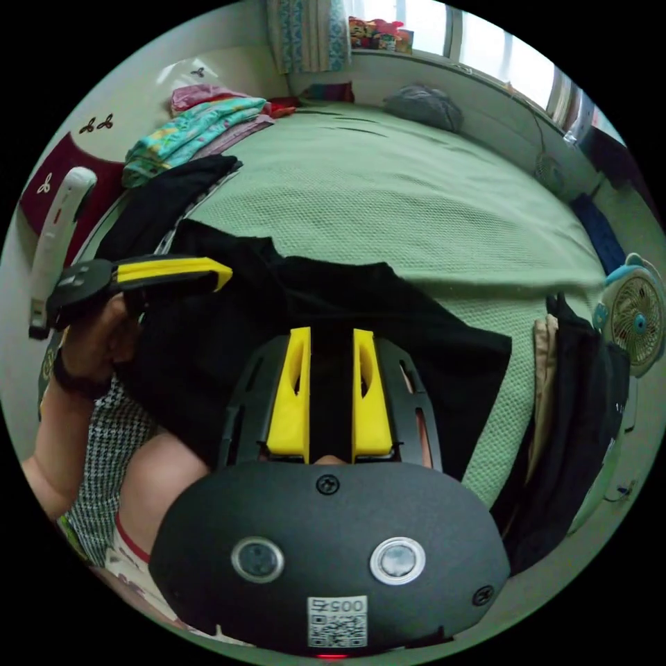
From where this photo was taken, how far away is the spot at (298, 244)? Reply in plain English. Measured from the camera, the spot at (298, 244) is 248 mm away.
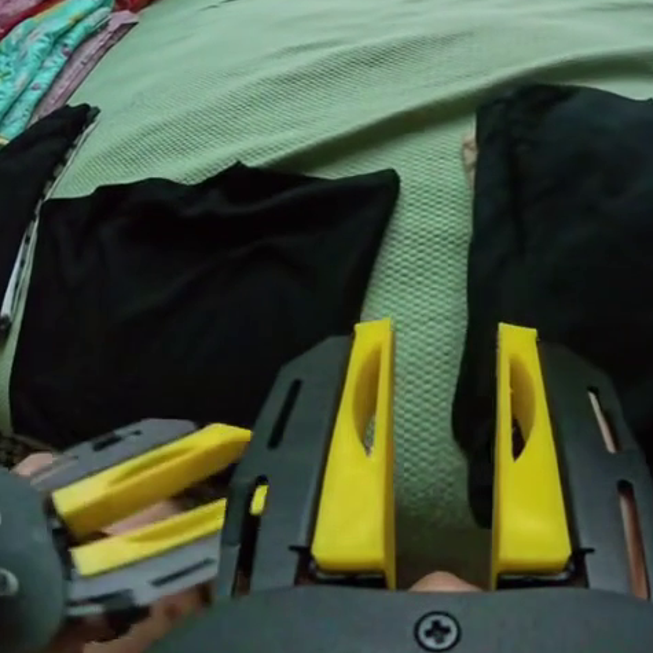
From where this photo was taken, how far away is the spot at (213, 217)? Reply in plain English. Measured from the camera, the spot at (213, 217) is 402 mm away.
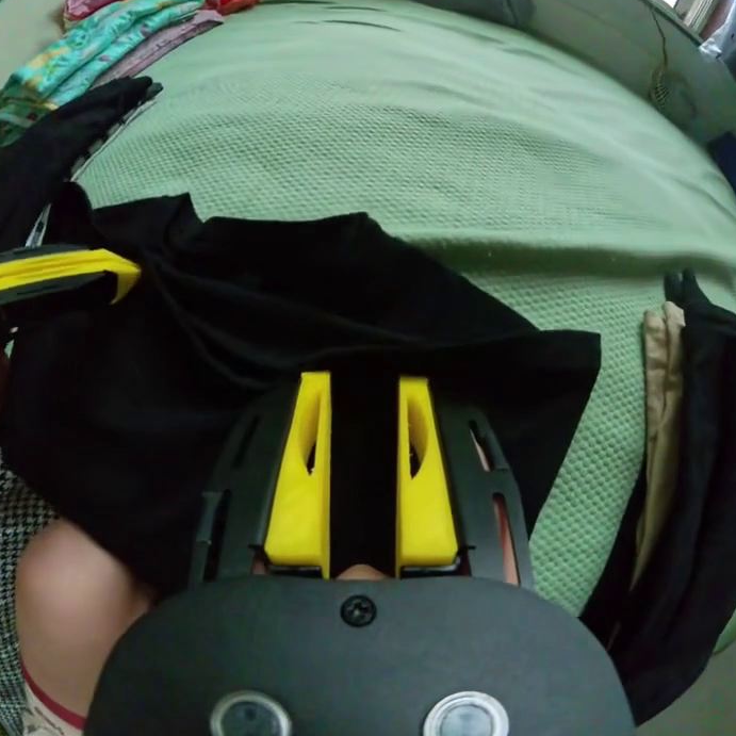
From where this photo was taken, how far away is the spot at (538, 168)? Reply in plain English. Measured from the camera, the spot at (538, 168) is 246 mm away.
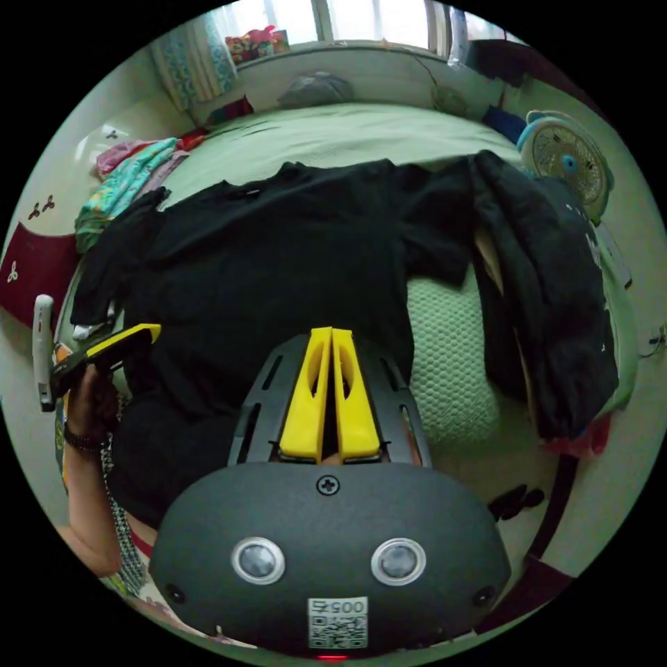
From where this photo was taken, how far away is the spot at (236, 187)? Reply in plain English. Measured from the camera, the spot at (236, 187) is 280 mm away.
